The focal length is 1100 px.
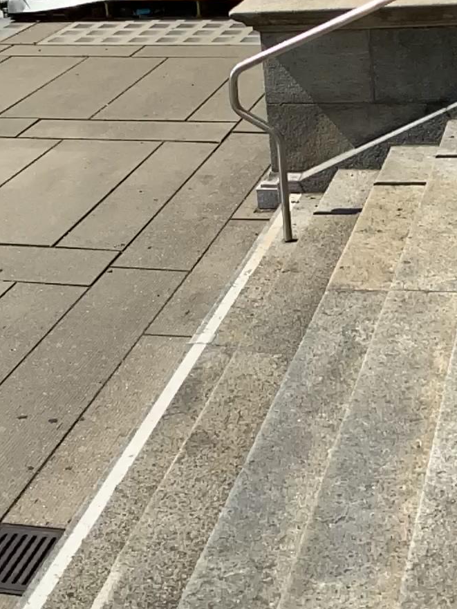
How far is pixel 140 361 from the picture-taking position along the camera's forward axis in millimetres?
4580

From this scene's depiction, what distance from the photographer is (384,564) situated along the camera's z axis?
8.75ft

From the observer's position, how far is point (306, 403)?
12.0 feet

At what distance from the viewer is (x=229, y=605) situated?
9.37 feet

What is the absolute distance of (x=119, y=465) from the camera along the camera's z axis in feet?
12.6

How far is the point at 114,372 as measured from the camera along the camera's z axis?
4.58 m

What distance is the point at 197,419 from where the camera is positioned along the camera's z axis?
12.9 ft

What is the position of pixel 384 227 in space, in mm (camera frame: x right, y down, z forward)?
(689, -339, 4842)

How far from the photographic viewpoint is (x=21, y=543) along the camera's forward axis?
12.3 feet

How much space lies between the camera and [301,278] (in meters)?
4.72
